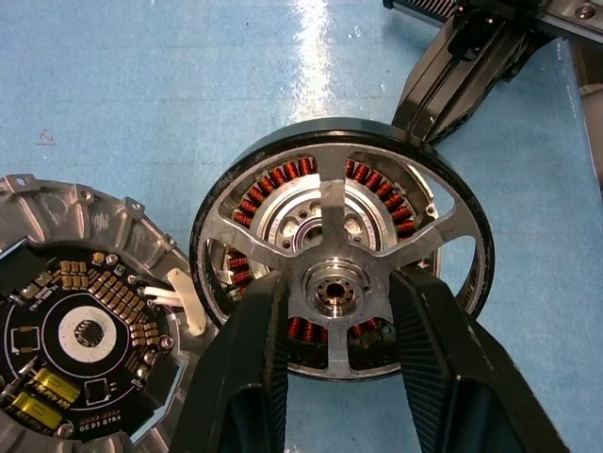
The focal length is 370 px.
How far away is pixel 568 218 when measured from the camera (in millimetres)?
174

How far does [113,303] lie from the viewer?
0.107 metres

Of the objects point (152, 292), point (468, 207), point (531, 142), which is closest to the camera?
point (468, 207)

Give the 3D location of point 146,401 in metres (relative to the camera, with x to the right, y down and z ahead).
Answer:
(-0.047, 0.051, 0.109)

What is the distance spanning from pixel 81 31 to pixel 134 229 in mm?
159

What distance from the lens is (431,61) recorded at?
0.156 m

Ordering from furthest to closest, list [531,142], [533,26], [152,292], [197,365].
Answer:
[531,142], [533,26], [152,292], [197,365]

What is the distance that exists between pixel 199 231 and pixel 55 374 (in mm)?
56

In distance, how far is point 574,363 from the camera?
0.161 m

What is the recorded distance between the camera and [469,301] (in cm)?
10.2

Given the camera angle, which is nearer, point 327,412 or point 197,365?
point 197,365

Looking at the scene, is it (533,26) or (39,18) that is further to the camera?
(39,18)

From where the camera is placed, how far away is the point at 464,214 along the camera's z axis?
89 millimetres

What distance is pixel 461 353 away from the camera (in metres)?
0.064

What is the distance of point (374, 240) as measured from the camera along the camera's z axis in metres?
0.102

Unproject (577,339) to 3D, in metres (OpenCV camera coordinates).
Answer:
(0.121, 0.048, 0.163)

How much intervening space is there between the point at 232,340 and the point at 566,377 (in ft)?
0.537

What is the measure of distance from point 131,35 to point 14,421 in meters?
0.191

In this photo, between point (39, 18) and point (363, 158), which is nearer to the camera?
point (363, 158)

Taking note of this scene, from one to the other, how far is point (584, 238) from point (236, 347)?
0.589 feet

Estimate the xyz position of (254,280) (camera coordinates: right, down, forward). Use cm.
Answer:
(-1.2, 1.2, 9.1)

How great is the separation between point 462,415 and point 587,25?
0.139 metres

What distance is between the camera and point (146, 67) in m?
0.194
